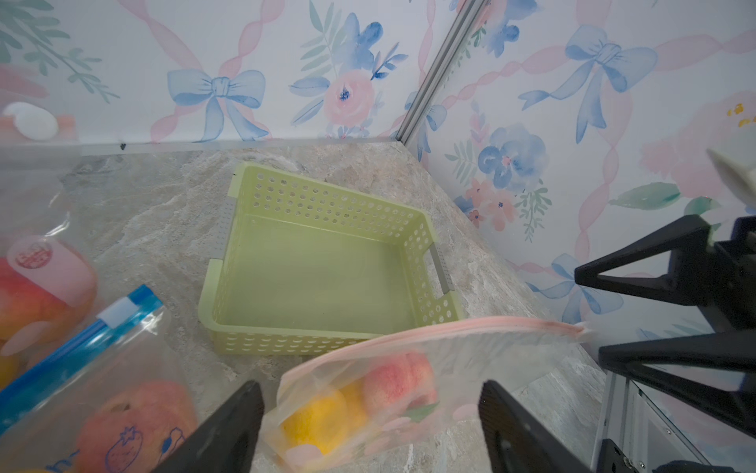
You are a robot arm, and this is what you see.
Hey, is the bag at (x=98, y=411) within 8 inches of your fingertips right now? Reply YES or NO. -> YES
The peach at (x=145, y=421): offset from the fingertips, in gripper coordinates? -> 5.4 inches to the left, 2.9 inches down, 1.3 inches forward
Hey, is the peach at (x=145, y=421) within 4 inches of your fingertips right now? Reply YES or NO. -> NO
